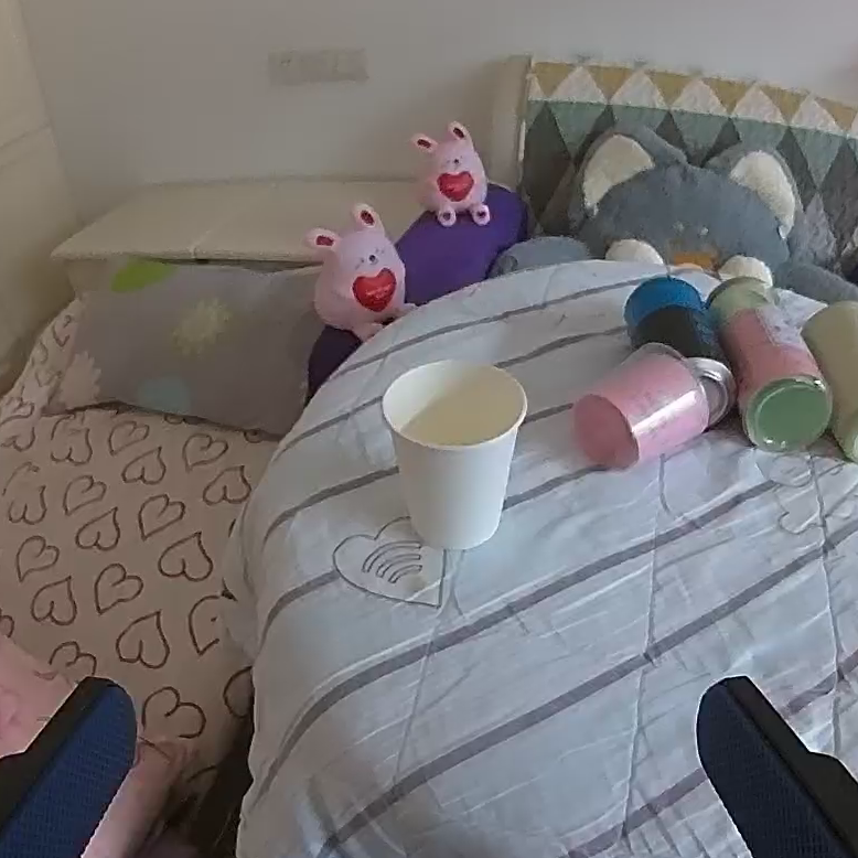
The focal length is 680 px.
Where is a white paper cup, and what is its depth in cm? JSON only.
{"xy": [456, 452], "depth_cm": 32.1}
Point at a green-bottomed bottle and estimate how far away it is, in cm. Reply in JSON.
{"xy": [775, 369], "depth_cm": 39.2}
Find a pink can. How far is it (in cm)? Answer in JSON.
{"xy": [643, 421], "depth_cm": 38.8}
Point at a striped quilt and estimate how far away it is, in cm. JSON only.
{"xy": [649, 645], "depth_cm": 33.0}
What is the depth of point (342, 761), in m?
0.318
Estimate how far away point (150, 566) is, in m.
0.962
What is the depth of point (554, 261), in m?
0.997
